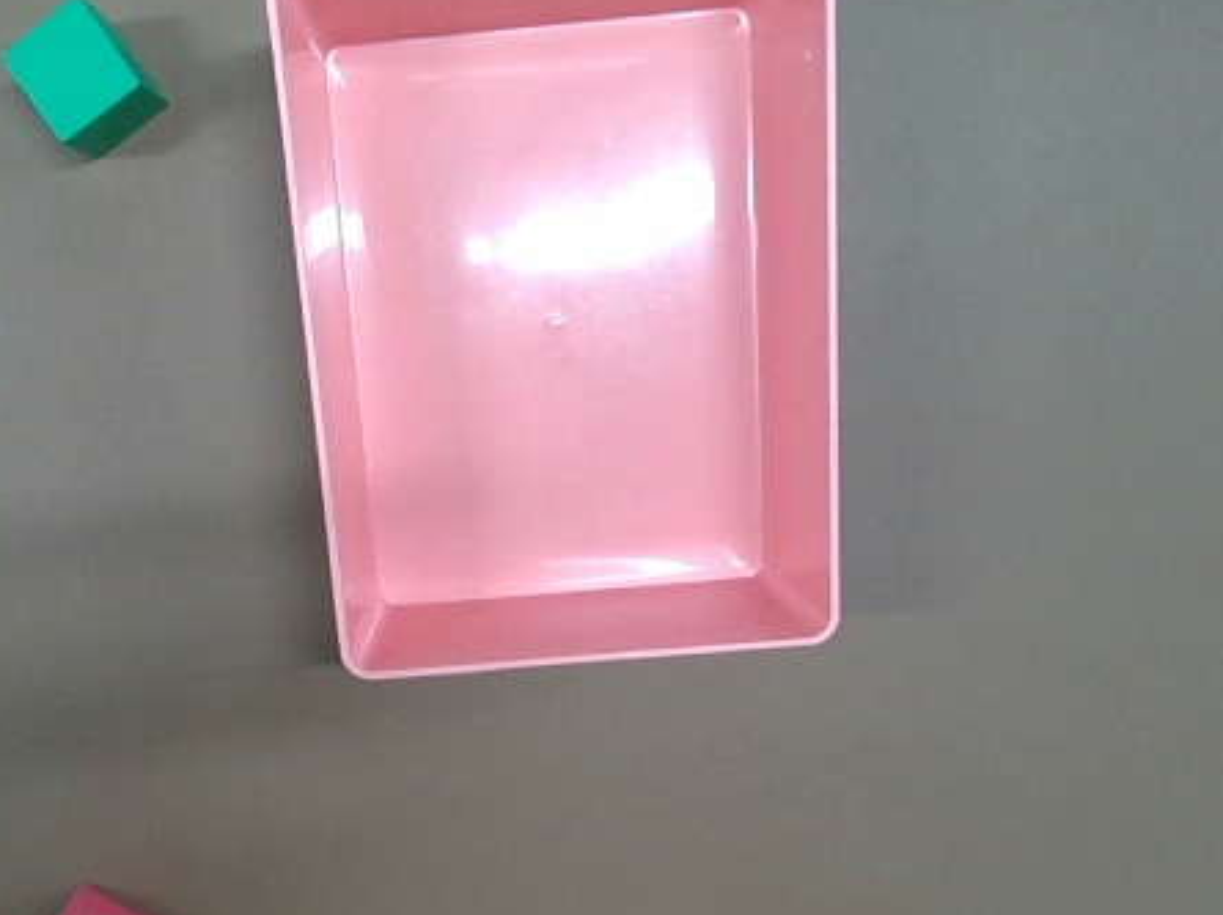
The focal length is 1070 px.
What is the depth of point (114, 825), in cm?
64.7
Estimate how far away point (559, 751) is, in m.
0.63
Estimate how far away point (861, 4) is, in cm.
52.7
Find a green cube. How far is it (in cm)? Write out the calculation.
Pixel: (75, 67)
Opposite edges: (40, 110), (127, 47)
Size in pixels = √((127 - 40)² + (110 - 47)²) = 107 px
Real size ≈ 5.1 cm
Depth = focal length × real size / size in pixels = 1070 × 5.1 / 107 = 51.0 cm
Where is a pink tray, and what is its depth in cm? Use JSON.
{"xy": [564, 144], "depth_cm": 54.6}
